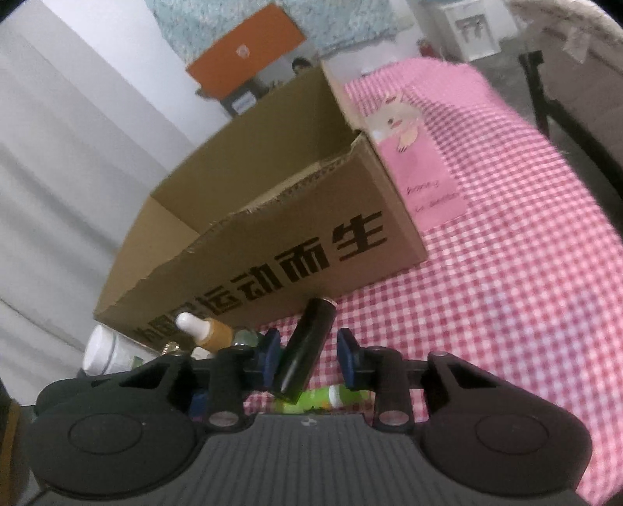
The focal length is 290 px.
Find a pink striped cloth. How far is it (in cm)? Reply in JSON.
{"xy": [518, 289], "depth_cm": 14.5}
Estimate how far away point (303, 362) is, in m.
0.178
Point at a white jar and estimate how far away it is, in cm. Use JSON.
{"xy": [111, 352], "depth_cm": 22.1}
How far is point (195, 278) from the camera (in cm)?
19.2
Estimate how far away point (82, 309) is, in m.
0.892
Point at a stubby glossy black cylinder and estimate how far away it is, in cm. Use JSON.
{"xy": [303, 348], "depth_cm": 18.3}
